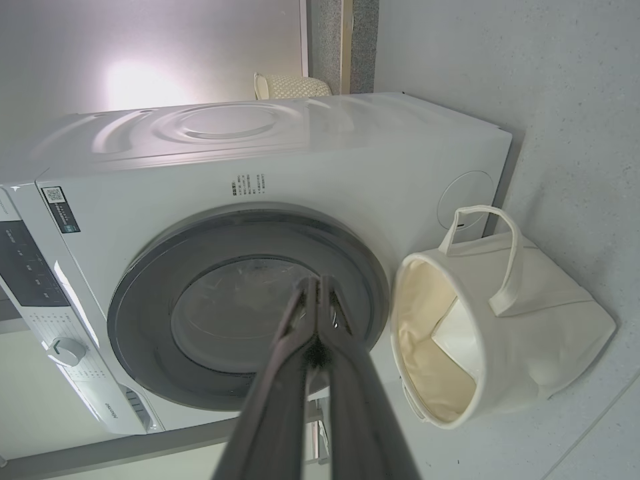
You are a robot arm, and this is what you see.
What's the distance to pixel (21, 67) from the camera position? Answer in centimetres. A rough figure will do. 102
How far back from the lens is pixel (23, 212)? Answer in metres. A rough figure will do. 0.42
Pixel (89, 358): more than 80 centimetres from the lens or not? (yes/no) no
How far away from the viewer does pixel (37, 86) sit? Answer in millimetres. 1059
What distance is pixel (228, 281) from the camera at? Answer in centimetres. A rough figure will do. 56
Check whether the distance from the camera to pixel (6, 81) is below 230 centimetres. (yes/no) yes
